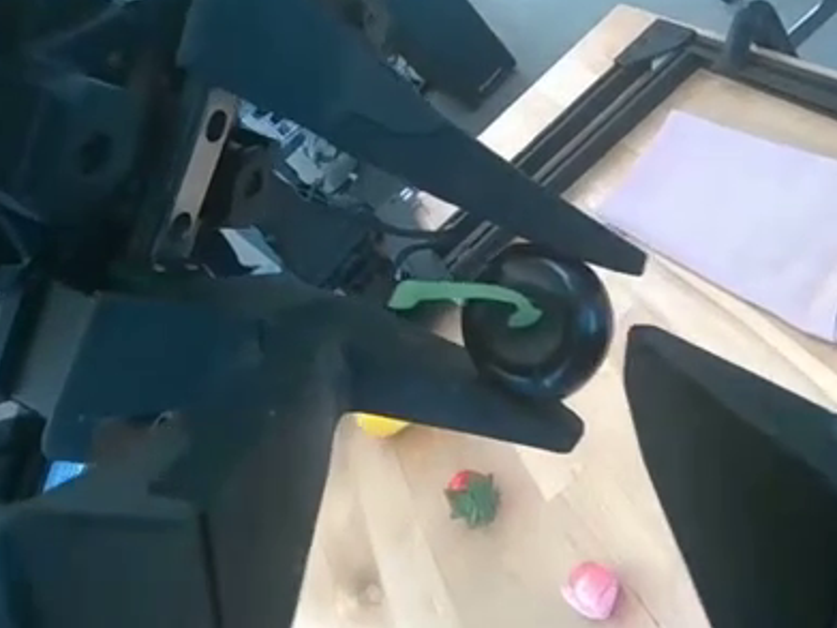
For the fingertips to meet the cherry, what sideways, vertical and forward/back shift is required?
0.9cm right, 0.1cm up and 1.1cm forward in the hand's frame.
Where's the flat pale folded sheet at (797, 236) relative to the claw, left or right?
That's right.
